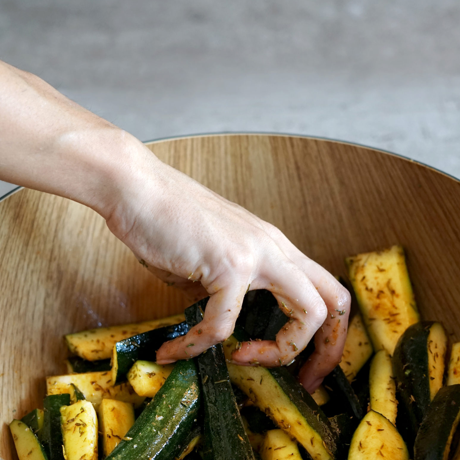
the point at x=380, y=225 observed depth - 0.718 m.
distance from camera to the seasoned zucchini fry at x=111, y=336 - 0.689 m.
range to the zucchini wedge at x=220, y=411 - 0.598 m.
estimated 3D distance, the point at x=75, y=436 to the zucchini wedge at x=220, y=411 - 0.084 m.
the point at x=75, y=436 camera distance - 0.598 m.
